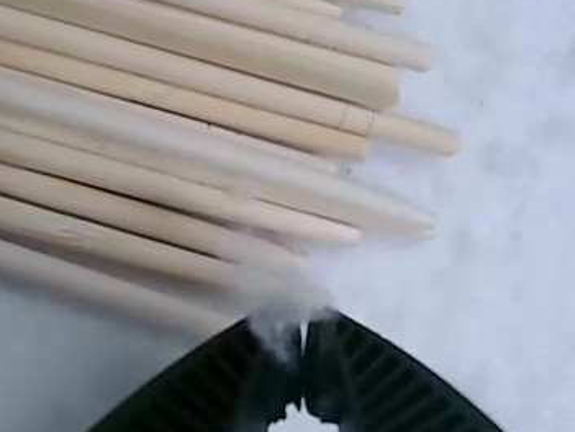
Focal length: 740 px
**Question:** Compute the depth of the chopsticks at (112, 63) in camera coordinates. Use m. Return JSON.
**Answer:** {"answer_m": 0.147}

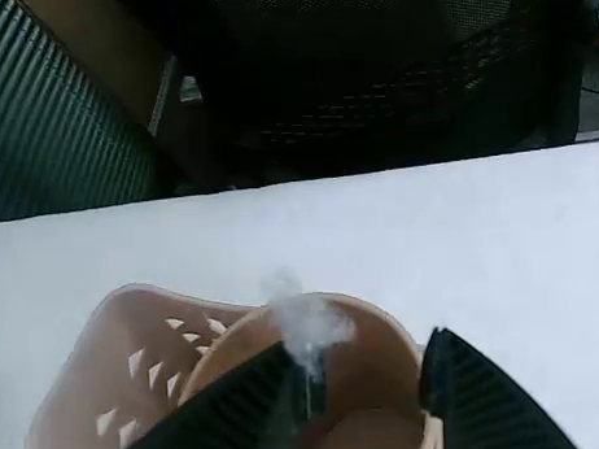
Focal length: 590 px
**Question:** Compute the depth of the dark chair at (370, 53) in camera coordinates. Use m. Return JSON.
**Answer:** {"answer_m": 0.542}

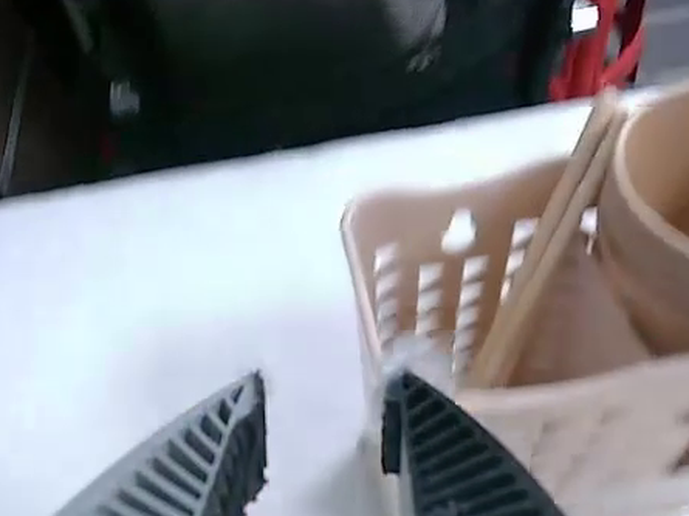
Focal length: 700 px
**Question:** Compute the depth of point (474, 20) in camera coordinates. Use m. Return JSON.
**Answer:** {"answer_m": 0.637}

